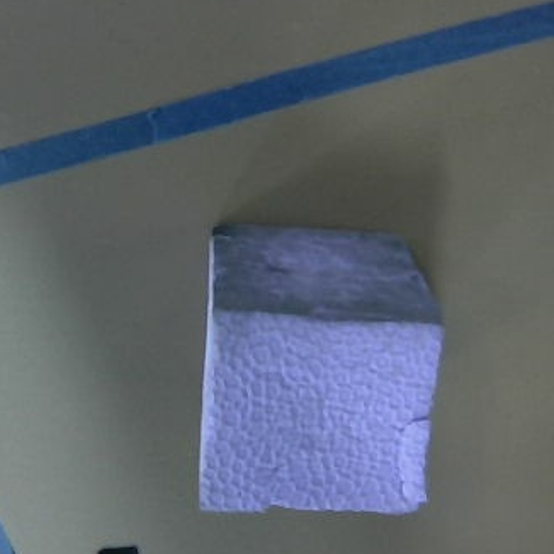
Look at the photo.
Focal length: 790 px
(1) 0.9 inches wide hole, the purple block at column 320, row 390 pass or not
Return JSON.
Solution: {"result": false}
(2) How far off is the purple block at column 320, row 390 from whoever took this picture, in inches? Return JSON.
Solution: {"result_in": 7.6}
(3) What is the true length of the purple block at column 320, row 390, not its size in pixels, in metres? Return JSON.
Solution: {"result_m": 0.082}
